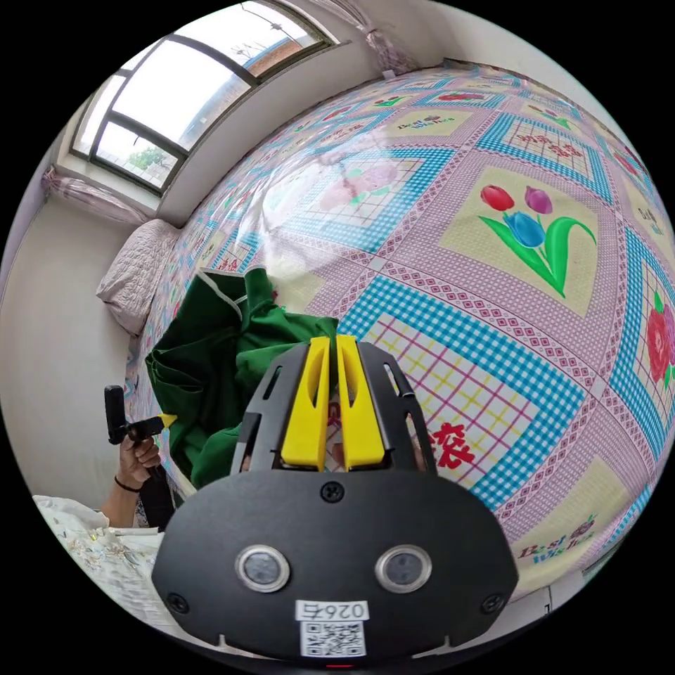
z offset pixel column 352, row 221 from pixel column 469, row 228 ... 10.9cm.
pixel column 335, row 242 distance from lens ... 32.2cm.
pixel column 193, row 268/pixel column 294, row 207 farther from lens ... Pixel column 193, row 268.
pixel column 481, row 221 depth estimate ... 19.6cm.
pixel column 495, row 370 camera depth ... 16.6cm.
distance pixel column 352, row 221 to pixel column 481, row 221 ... 21.2cm.
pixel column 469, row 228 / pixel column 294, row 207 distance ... 41.0cm.
